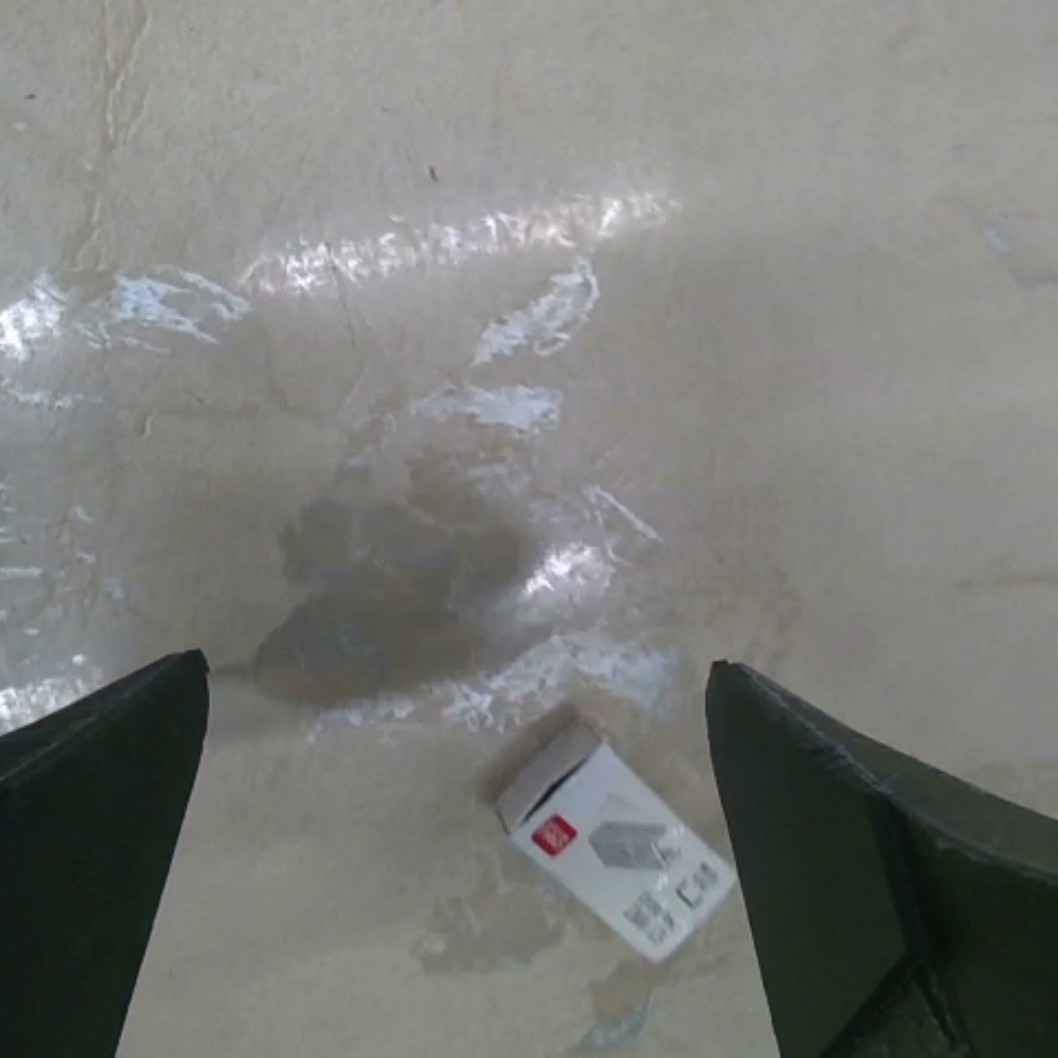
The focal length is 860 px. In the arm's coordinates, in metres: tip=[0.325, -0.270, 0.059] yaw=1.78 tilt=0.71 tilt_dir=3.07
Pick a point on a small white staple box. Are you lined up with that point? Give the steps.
Small white staple box: pixel (580, 814)
Going straight down, the gripper lands at: (416, 612)
Error right in the picture ≈ 0.035 m
Error up in the picture ≈ -0.044 m
Picture right, in the arm's axes = (cos(yaw), sin(yaw)) = (cos(1.78), sin(1.78)) = (-0.208, 0.978)
Picture up, in the arm's axes = (-sin(yaw), cos(yaw)) = (-0.978, -0.208)
Move = error right × picture right + error up × picture up = 0.035 × (-0.208, 0.978) + (-0.044) × (-0.978, -0.208) = (0.036, 0.043) m
Target = tip + move = (0.325, -0.270) + (0.036, 0.043) = (0.361, -0.227) m
Distance to move = √(0.036² + 0.043²) = 0.056 m
Lined up (within 0.02 m)? 0.056 ≥ 0.02, so no
